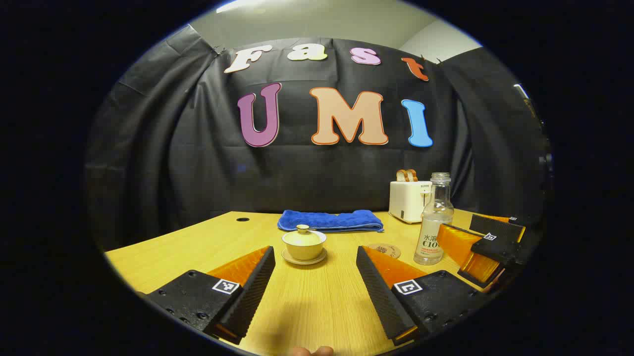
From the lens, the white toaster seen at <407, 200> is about 46.9 cm away.
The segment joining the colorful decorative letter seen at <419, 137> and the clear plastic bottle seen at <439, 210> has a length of 59.0 cm.
